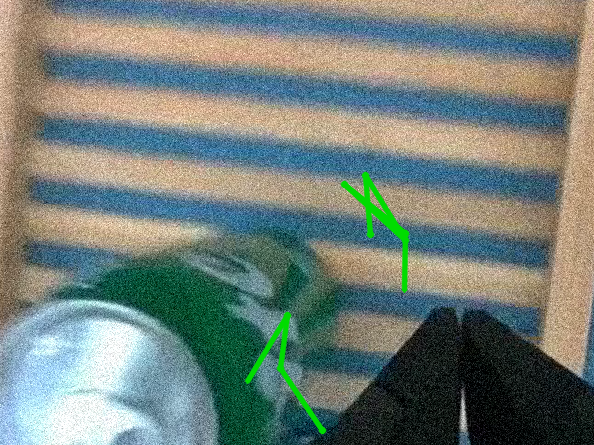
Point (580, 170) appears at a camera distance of 20 centimetres.
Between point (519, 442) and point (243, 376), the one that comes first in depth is point (519, 442).
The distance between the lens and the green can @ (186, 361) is 14 centimetres.
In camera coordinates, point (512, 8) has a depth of 22 centimetres.
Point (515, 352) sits 8 centimetres from the camera.
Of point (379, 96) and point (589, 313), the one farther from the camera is point (379, 96).
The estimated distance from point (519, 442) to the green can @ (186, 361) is 9 centimetres.
